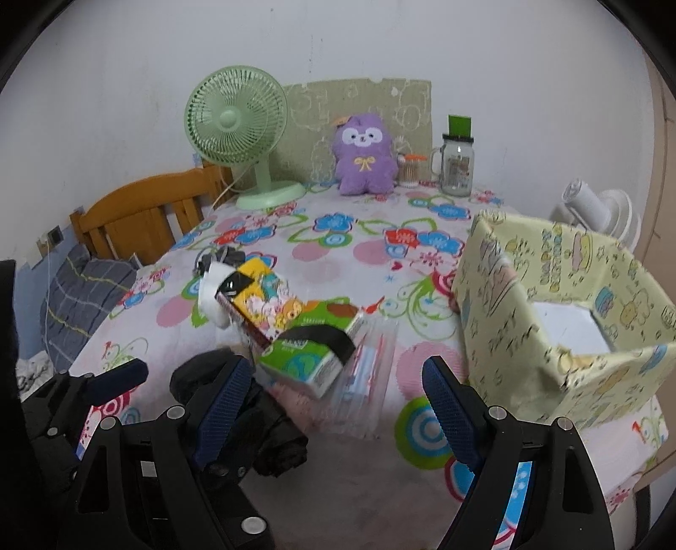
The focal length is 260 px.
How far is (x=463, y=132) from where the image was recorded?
0.43 metres

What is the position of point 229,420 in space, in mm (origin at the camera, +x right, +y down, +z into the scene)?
(-41, 51, 86)

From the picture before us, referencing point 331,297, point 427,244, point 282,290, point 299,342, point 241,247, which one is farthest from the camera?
point 241,247

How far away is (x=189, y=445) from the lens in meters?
0.06

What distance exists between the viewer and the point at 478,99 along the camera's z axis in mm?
468

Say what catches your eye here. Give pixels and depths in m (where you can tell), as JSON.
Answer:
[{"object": "clear packet", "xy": [363, 381]}, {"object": "white fan", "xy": [600, 212]}, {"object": "tissue pack", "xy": [313, 351], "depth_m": 0.163}, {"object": "pale yellow fabric box", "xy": [562, 322]}]

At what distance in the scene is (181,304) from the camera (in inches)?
11.29

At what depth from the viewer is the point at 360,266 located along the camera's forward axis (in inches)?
12.44

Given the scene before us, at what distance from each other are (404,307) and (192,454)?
224mm

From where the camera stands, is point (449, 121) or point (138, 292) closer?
point (138, 292)

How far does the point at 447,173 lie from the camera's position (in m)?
0.49

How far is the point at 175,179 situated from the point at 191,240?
1.231ft

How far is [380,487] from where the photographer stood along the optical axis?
4.87 inches

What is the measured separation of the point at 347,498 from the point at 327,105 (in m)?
0.73

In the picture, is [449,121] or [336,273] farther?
[449,121]

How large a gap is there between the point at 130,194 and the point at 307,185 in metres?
0.66

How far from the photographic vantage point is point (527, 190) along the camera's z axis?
589mm

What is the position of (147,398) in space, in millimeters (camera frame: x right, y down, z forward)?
(-174, 100, 179)
